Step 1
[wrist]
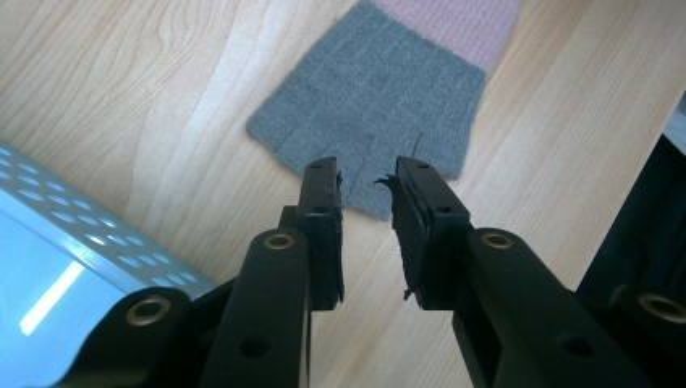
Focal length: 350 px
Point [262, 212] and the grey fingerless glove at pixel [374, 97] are 89 mm apart.
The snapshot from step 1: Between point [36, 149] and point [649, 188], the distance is 356 mm.
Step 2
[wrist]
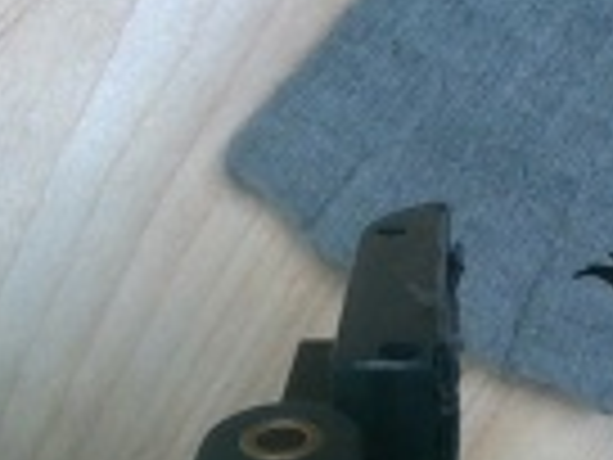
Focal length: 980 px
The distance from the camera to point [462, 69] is 200 mm.
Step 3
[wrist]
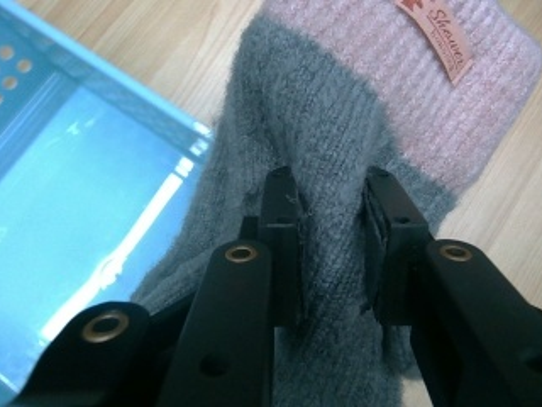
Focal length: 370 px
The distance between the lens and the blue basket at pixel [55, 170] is 278 mm.
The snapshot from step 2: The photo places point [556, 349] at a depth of 187 mm.
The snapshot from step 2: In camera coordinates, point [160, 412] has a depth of 197 mm.
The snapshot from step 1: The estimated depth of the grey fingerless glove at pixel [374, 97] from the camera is 198 mm.
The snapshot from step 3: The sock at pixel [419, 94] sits 116 mm from the camera.
